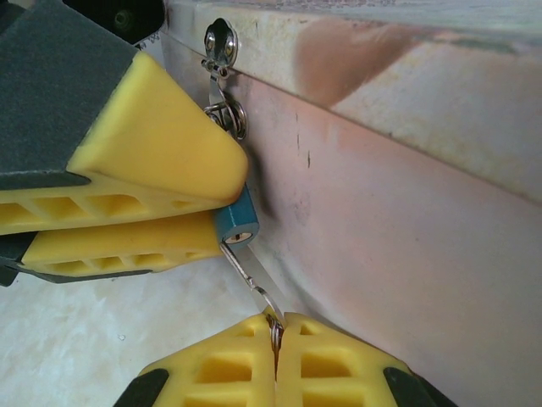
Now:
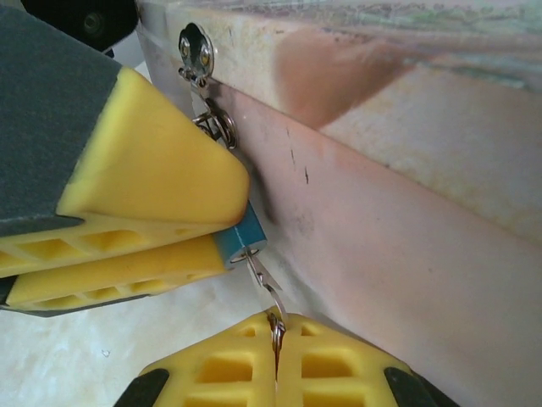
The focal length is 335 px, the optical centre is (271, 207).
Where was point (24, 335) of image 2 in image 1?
[43, 319]
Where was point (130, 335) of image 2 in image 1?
[145, 322]
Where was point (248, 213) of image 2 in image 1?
moved
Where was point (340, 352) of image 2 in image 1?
on the gripper
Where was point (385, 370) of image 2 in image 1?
on the gripper
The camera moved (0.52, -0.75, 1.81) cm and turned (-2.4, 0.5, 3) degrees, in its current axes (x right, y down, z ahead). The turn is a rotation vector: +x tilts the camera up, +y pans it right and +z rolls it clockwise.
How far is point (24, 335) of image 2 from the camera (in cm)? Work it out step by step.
Same point in image 1: (43, 319)
Lens distortion: small
With the camera's turn undone = (43, 319) rotated by (2.4, -0.5, -3) degrees = (48, 316)
Parallax in x = 48 - 24 = 24 px
Pixels from centre = 48 - 271 = -223 px
Depth = (focal length · move right - pixels from centre · move ahead) / parallax = (335 · 0.52 - (-223) · 1.81) / 24 = (174.2 - (-403.63)) / 24 = 577.83 / 24 = 24.1 cm
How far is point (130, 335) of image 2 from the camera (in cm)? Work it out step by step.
Same point in image 1: (145, 322)
Lens distortion: small
With the camera's turn undone = (145, 322) rotated by (2.4, -0.5, -3) degrees = (149, 313)
Parallax in y = 313 - 335 = -22 px
Pixels from centre = 313 - 207 = 106 px
Depth = (focal length · move down - pixels from centre · move ahead) / parallax = (335 · (-0.75) - 106 · 1.81) / (-22) = (-251.25 - 191.86) / (-22) = -443.11 / (-22) = 20.1 cm
